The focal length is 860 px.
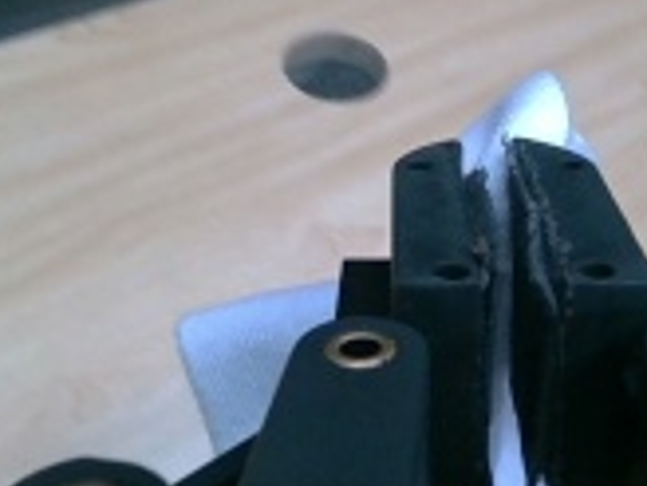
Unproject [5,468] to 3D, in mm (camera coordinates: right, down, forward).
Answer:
(-95, 67, 275)

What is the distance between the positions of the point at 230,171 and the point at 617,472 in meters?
0.287

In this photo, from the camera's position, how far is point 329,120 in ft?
1.246

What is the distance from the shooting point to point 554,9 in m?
0.448

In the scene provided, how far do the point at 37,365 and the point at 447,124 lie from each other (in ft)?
0.650

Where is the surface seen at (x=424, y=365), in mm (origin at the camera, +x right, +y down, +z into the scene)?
(8, 10, 71)

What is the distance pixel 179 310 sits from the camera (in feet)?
1.031

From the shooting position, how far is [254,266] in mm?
329

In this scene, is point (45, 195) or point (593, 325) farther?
point (45, 195)

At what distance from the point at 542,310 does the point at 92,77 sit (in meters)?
0.334

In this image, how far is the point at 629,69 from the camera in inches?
16.66

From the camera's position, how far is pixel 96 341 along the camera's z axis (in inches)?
11.95

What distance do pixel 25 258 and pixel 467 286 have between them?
0.888 feet

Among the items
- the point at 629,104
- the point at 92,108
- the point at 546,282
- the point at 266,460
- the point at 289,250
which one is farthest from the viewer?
the point at 629,104

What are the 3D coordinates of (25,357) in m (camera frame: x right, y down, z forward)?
(-0.098, 0.037, 0.298)

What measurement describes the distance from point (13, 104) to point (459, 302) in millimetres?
327

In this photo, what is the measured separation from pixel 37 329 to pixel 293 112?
0.469ft

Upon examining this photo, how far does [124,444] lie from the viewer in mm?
283

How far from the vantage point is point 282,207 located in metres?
0.347

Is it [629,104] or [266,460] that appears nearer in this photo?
[266,460]

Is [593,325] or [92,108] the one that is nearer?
[593,325]

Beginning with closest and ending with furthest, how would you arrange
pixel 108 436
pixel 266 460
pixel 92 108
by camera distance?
pixel 266 460 < pixel 108 436 < pixel 92 108

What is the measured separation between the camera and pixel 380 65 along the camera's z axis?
0.406 metres
